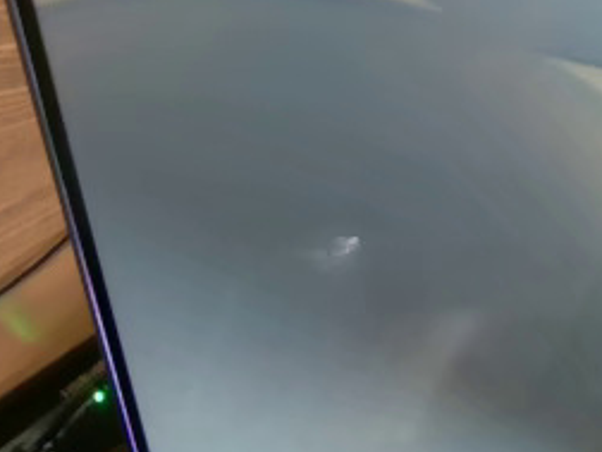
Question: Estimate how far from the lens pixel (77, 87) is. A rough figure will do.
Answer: 67mm

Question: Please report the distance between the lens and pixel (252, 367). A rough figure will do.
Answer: 79mm

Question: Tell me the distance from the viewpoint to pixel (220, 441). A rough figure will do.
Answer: 85mm

